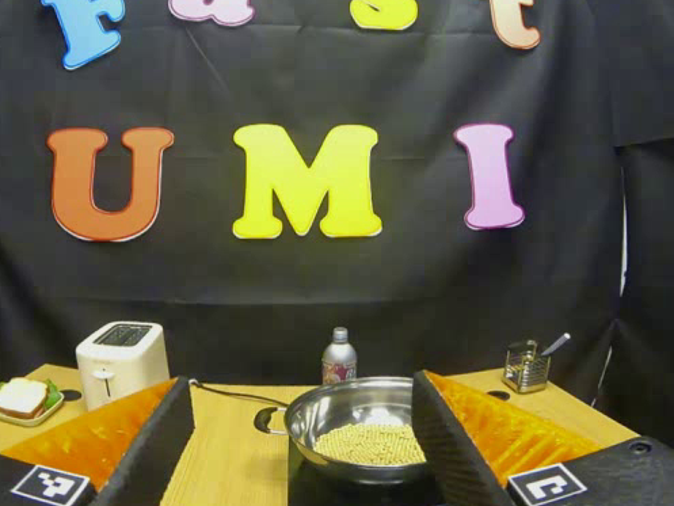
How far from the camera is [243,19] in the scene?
91.0cm

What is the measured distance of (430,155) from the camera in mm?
1015

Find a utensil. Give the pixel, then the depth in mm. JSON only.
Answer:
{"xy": [526, 365], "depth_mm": 763}

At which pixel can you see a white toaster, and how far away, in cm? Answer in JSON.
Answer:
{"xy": [122, 358], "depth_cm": 59.9}

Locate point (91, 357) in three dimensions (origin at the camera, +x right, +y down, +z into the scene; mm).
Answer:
(-376, 198, 585)

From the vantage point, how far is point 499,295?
1019mm

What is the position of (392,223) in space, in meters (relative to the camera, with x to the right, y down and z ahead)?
(0.131, -0.078, 1.009)

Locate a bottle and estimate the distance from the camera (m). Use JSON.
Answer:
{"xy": [338, 357], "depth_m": 0.705}

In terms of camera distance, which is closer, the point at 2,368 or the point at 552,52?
the point at 2,368

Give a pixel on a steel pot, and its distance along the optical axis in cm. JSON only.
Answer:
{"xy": [358, 410], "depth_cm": 57.2}

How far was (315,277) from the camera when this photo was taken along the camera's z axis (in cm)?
98.5

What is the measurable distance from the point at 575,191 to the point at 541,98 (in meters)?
0.291

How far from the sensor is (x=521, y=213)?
1013 millimetres

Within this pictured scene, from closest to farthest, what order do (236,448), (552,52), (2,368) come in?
(236,448), (2,368), (552,52)

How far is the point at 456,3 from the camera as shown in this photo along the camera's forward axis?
3.273ft

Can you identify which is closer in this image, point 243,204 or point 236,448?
point 236,448

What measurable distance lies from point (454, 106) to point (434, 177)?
22.2 cm

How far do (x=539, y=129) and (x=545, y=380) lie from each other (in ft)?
2.282

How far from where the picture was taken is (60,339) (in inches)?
33.31

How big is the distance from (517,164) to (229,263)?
2.452 ft

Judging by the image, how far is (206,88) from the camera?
0.916 m

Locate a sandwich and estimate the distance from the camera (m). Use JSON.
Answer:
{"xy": [19, 399], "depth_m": 0.545}
